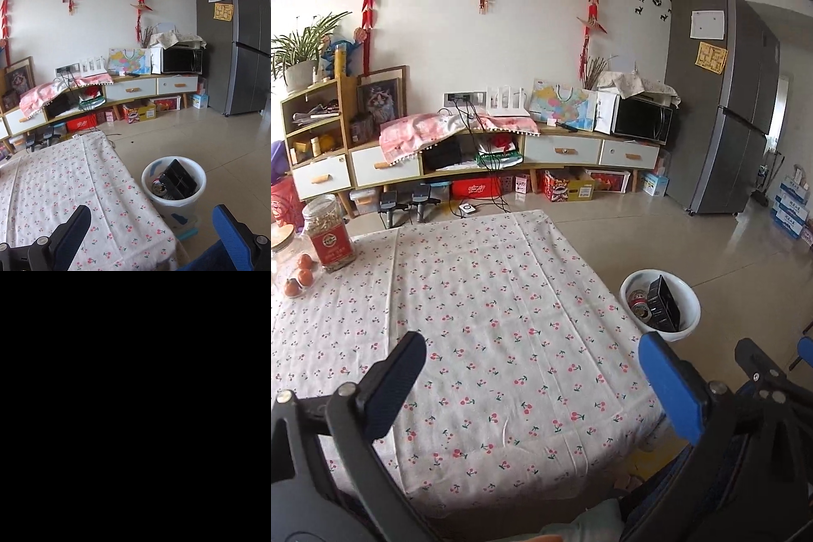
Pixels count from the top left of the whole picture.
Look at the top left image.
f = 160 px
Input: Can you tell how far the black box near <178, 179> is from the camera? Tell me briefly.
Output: In this image, the depth of the black box near <178, 179> is roughly 45.4 cm.
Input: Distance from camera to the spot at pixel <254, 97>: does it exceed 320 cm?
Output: No.
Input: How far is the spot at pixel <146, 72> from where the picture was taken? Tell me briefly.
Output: From where the picture was taken, the spot at pixel <146, 72> is about 155.9 cm away.
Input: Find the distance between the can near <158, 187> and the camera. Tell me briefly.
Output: The distance from the camera to the can near <158, 187> is 45.7 cm.
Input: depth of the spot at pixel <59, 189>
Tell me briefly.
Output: From the viewpoint of this photo, the spot at pixel <59, 189> is 42.8 cm away.
